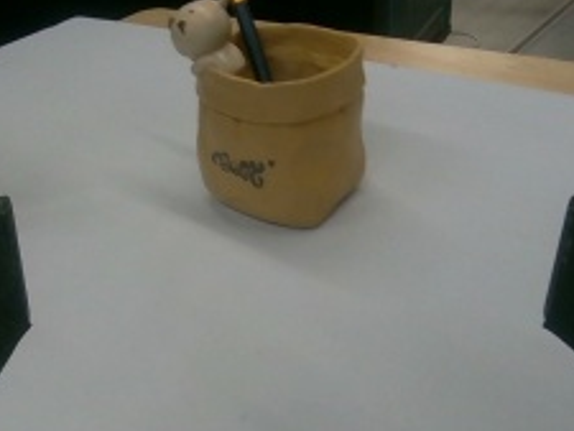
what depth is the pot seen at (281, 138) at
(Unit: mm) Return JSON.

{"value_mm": 241}

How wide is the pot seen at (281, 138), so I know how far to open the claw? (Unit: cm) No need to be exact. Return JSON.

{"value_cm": 8}

